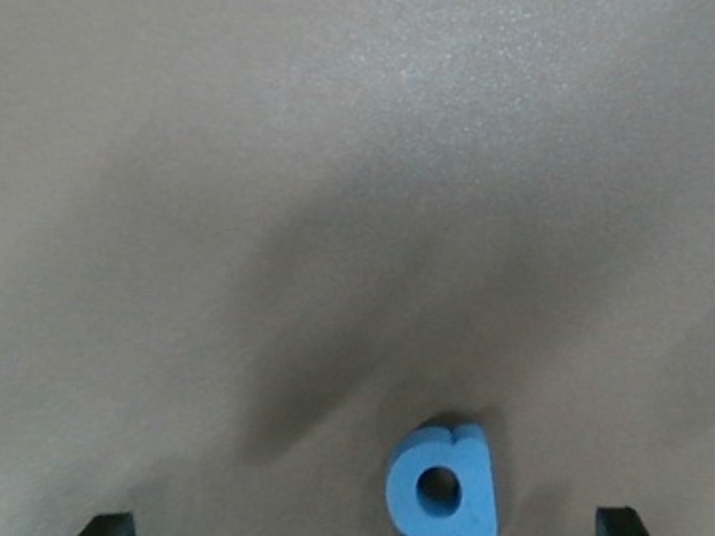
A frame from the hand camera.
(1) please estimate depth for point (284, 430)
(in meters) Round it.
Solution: Along the camera's viewing axis, point (284, 430) is 0.18 m out.
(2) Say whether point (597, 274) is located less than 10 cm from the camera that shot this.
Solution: nope
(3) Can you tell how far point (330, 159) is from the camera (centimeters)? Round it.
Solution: The depth of point (330, 159) is 17 cm.
